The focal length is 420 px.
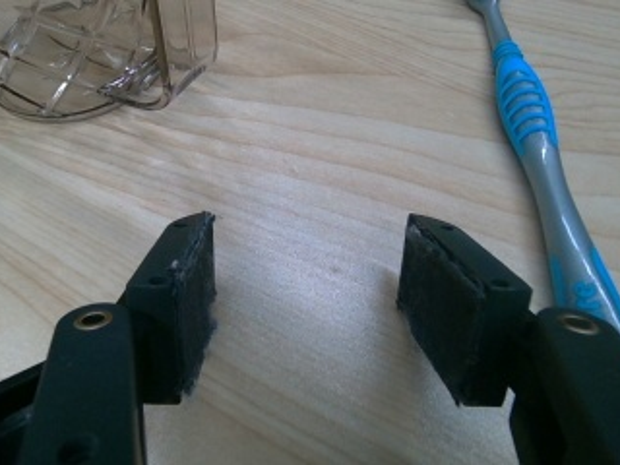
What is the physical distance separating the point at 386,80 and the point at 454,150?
0.119 feet

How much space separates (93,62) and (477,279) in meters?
0.118

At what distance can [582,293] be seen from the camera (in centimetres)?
10.6

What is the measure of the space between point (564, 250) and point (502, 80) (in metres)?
0.062

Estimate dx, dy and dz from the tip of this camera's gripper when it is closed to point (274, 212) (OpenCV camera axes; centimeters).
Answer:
(-1.0, -1.2, 0.9)

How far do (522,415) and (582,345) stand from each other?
1.5 centimetres

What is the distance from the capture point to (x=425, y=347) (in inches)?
3.76

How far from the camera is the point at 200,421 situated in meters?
0.094

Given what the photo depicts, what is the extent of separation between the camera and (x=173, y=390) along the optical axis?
7.0 cm

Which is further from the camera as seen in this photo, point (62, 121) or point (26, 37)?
point (62, 121)

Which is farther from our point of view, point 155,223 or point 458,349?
point 155,223

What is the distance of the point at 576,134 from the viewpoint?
0.465 ft

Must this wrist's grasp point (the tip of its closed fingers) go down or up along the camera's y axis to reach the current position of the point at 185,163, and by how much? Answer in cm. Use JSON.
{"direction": "up", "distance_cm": 2.8}

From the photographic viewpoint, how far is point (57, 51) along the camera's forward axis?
0.113m

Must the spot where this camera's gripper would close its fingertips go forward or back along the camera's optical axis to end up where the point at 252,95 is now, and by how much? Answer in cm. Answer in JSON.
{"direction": "forward", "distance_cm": 3.1}

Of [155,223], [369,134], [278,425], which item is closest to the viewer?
[278,425]

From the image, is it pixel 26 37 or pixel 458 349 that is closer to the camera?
pixel 458 349

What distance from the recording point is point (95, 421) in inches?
1.80

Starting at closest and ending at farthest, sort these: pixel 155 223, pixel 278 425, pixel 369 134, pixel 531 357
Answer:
1. pixel 531 357
2. pixel 278 425
3. pixel 155 223
4. pixel 369 134

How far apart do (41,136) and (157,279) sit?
0.097 metres

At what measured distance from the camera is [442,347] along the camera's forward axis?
8.0 centimetres

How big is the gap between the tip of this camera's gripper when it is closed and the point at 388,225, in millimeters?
26

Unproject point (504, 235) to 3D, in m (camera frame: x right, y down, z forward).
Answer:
(0.054, 0.001, 0.122)

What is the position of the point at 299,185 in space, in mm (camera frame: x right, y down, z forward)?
(-4, -14, 127)

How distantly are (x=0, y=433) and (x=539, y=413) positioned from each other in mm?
78

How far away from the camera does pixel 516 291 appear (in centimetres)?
6.9

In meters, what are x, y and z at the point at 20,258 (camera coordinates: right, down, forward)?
(-0.080, 0.007, 0.110)
